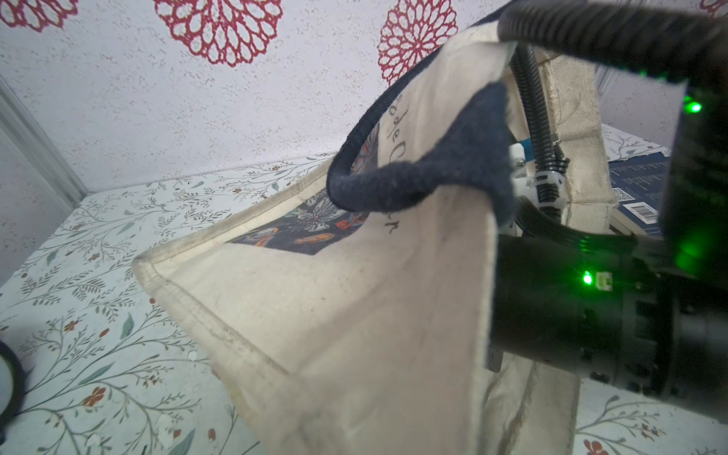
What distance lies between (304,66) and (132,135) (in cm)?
35.1

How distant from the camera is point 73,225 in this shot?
0.429m

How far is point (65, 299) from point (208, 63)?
1.294ft

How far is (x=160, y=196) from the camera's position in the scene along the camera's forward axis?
477 mm

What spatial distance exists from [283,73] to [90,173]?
0.429 metres

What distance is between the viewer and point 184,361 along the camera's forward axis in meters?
0.251

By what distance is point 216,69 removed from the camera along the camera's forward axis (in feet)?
1.508

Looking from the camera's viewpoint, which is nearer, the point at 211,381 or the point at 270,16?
the point at 211,381

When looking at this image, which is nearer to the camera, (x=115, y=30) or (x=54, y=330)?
(x=54, y=330)

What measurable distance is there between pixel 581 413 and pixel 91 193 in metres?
0.808

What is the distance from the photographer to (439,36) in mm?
510

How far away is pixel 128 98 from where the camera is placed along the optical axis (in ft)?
1.489

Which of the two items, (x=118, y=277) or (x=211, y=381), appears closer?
(x=211, y=381)

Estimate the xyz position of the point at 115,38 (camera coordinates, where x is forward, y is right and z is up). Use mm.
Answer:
(403, -365, 278)

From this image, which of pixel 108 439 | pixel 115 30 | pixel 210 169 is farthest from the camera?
pixel 210 169

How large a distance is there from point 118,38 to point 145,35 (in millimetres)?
39

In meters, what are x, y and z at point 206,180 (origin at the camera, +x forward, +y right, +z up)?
(0.510, -0.280, 0.083)

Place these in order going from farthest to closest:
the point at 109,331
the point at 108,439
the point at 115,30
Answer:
the point at 115,30, the point at 109,331, the point at 108,439

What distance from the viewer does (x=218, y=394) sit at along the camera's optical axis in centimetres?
22.8

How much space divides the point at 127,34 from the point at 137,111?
11.5 cm

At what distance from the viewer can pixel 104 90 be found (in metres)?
0.438

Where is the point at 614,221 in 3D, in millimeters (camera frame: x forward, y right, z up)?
(338, 357, 4)

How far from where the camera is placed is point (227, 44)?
1.454ft
